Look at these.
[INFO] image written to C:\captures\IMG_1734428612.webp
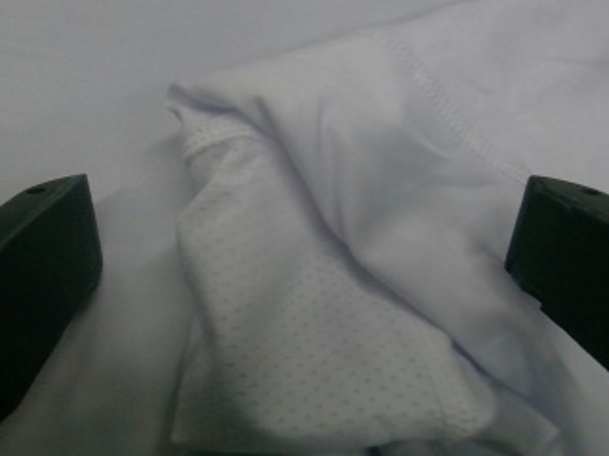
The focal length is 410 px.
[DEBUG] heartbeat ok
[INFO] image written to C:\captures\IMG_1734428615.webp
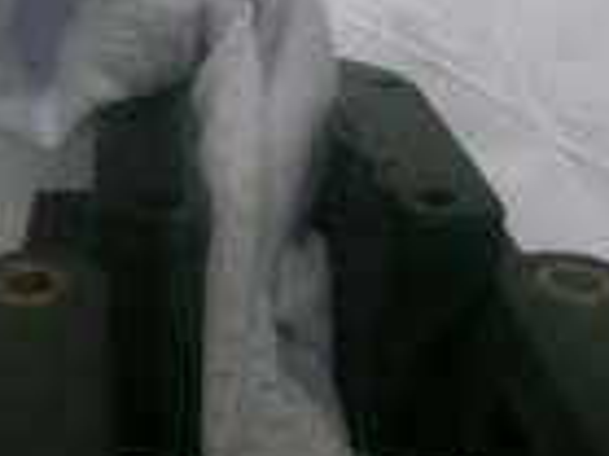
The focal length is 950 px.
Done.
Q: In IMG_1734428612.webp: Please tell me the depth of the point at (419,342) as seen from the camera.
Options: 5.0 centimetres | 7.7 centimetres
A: 7.7 centimetres
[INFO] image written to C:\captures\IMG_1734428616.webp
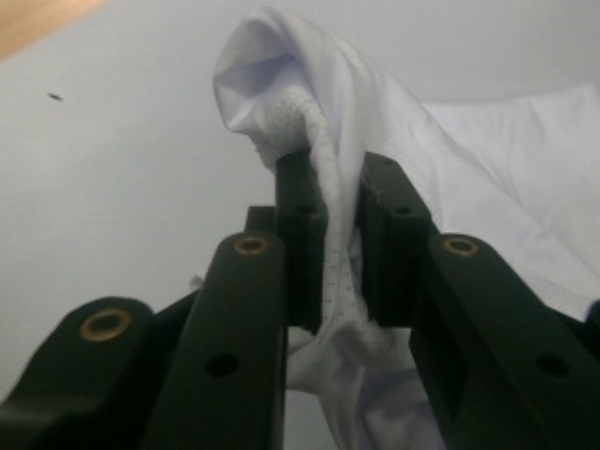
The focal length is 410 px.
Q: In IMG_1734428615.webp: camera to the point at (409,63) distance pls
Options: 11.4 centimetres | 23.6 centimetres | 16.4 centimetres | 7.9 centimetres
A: 11.4 centimetres
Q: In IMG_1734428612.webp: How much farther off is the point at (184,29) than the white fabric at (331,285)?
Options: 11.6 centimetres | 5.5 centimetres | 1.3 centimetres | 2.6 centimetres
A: 2.6 centimetres
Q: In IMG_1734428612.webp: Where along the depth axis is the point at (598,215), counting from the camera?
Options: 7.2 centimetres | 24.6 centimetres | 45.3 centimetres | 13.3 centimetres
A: 7.2 centimetres
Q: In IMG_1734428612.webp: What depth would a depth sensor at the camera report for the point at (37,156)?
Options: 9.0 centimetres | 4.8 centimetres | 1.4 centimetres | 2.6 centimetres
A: 9.0 centimetres
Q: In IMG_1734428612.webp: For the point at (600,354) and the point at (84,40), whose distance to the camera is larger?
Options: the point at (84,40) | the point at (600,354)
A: the point at (84,40)
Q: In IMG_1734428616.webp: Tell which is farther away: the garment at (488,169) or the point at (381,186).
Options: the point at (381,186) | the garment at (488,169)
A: the garment at (488,169)
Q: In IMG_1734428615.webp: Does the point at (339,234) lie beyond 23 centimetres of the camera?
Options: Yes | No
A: No
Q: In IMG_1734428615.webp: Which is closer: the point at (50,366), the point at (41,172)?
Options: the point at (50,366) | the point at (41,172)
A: the point at (50,366)
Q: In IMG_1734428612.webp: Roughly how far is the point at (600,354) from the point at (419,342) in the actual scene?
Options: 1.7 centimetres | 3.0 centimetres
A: 3.0 centimetres
